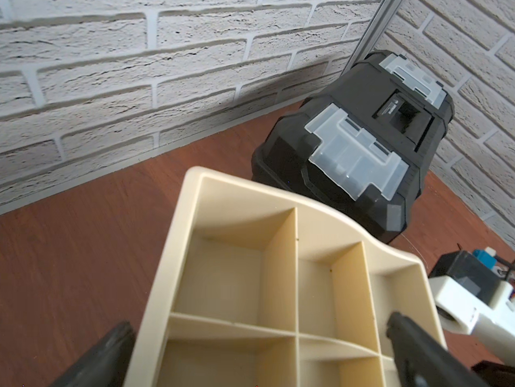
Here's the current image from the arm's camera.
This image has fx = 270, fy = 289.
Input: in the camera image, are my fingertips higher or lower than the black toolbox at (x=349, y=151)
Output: Lower.
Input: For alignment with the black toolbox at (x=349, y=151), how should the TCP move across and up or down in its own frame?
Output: Right by 4.0 in, down by 1.6 in.
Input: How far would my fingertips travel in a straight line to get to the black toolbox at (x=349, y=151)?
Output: About 10.6 in.
